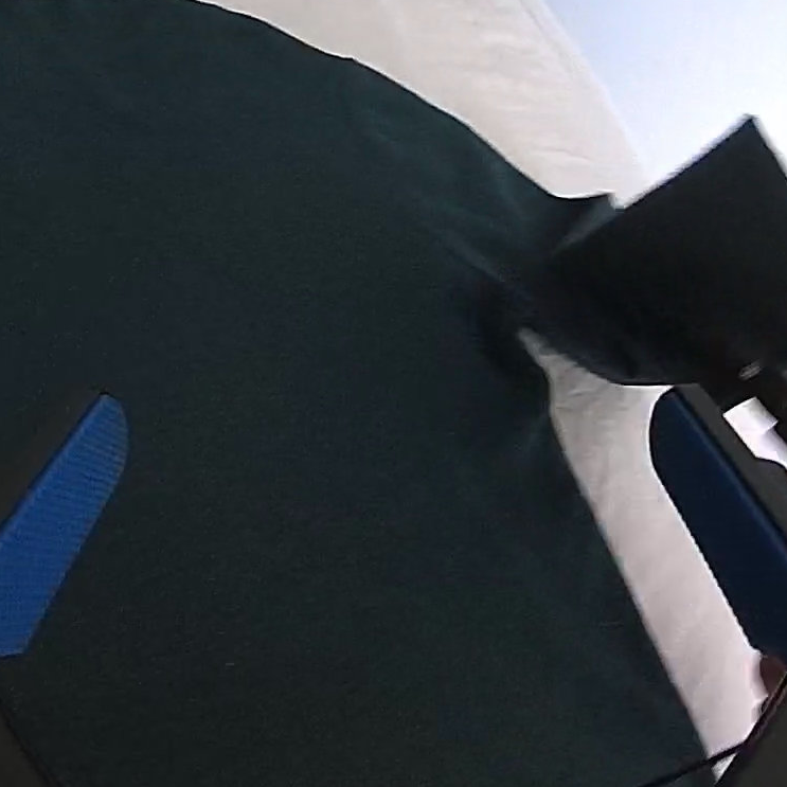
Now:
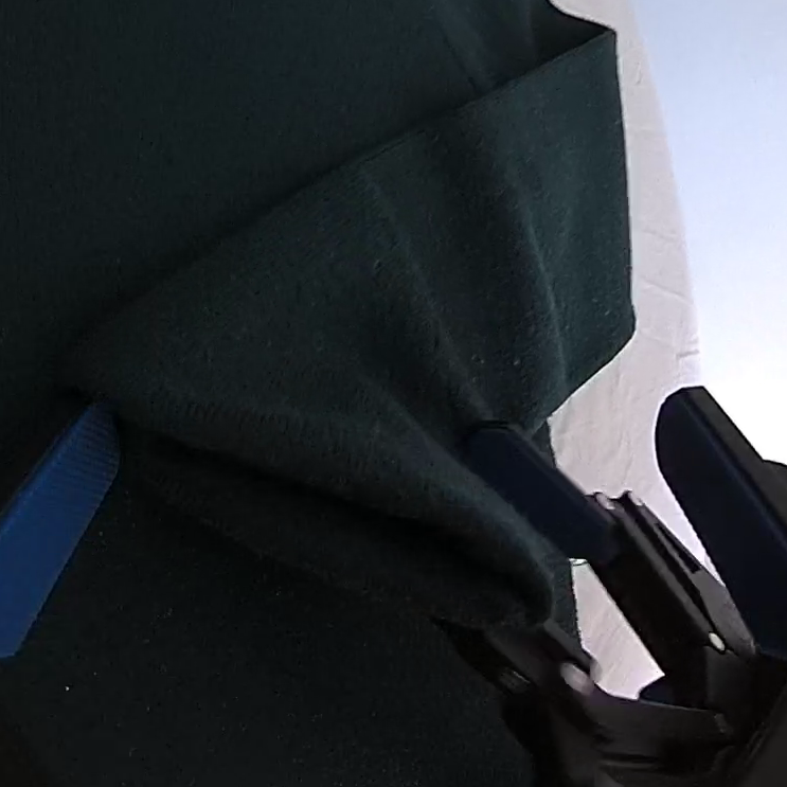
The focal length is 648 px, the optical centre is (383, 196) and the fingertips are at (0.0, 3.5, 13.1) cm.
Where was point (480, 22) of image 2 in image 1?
[467, 207]
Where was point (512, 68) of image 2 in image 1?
[512, 246]
